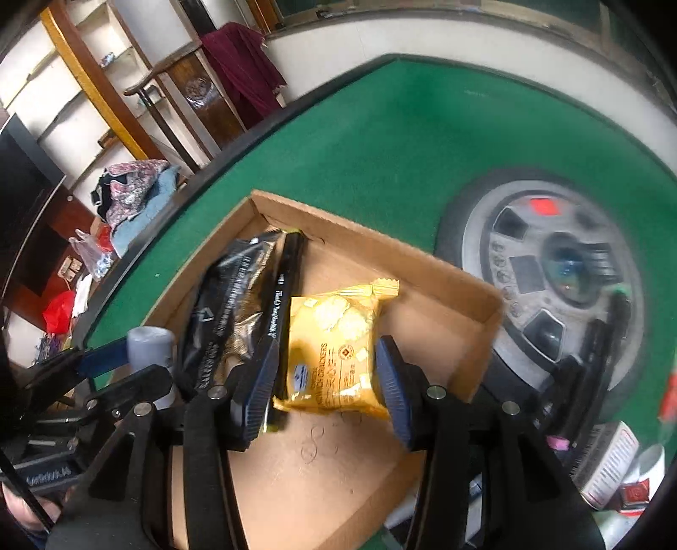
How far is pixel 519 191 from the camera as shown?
0.165 metres

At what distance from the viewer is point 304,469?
11.7cm

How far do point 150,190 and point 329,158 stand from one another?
1.472 m

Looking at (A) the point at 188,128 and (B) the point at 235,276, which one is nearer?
(B) the point at 235,276

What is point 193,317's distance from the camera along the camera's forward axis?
0.137m

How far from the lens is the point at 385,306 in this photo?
5.96 inches

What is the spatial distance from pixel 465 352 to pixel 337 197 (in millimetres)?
158

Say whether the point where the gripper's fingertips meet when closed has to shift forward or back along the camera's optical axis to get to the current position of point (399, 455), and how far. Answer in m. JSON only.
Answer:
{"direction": "back", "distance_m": 0.021}

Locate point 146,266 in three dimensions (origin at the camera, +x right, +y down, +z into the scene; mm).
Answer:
(-219, -17, 264)

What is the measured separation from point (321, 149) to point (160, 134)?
5.732 ft

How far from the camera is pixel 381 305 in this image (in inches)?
5.96

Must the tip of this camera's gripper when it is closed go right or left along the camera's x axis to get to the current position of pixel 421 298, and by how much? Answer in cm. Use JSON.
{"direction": "right", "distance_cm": 5.4}

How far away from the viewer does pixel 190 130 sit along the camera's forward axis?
52.14 inches

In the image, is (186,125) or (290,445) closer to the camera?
(290,445)

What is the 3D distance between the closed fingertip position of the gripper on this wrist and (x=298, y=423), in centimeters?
4.7

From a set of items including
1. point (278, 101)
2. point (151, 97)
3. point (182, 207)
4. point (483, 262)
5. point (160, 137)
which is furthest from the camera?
point (160, 137)

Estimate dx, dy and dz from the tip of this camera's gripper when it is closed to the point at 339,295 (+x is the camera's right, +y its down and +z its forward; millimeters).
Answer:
(6, -29, 13)

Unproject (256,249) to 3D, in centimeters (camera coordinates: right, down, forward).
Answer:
(-4.2, -1.9, 15.4)

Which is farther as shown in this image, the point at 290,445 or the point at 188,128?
the point at 188,128

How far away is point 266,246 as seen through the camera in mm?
155

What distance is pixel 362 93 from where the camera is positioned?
0.323 m

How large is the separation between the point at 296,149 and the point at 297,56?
1527mm

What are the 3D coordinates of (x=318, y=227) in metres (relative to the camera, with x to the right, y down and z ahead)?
(-0.005, -0.035, 0.171)

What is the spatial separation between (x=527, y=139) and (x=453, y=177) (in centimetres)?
12.9

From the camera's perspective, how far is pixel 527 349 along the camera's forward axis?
115 millimetres

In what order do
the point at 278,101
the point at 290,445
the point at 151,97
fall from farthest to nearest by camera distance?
1. the point at 151,97
2. the point at 278,101
3. the point at 290,445

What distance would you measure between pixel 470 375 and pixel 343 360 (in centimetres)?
6.1
